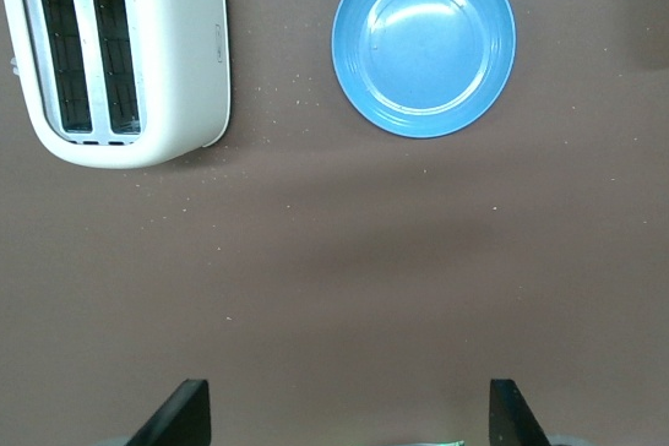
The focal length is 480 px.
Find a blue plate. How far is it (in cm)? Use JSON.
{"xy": [424, 30], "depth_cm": 52.3}
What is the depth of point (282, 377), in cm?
66.7
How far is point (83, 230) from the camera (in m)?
0.601
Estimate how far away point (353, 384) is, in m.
0.670
